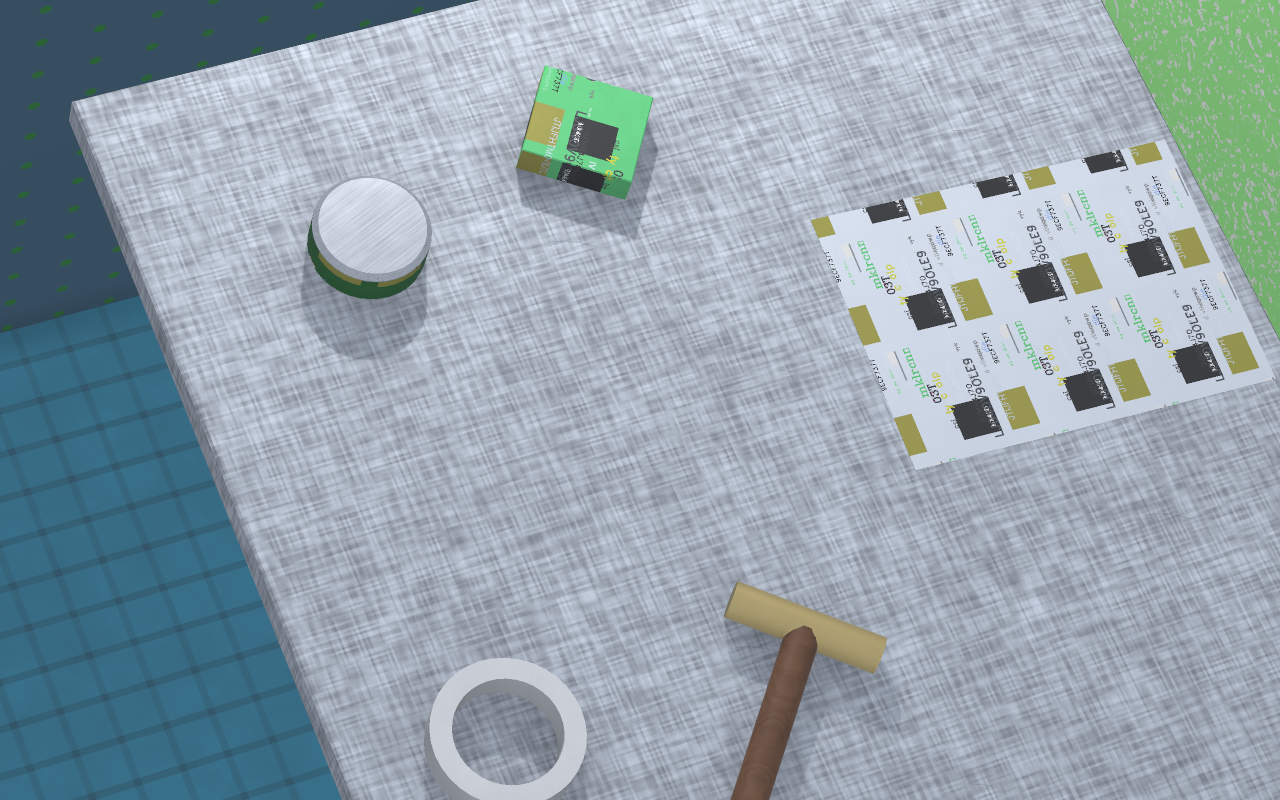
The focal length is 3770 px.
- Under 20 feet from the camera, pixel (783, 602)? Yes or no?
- yes
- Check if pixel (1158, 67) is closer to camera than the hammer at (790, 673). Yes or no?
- no
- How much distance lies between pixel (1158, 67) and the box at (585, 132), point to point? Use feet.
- The estimated distance from the box at (585, 132) to pixel (1158, 67) is 1.8 feet.
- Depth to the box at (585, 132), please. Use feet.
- The camera sees the box at (585, 132) at a depth of 8.9 feet.
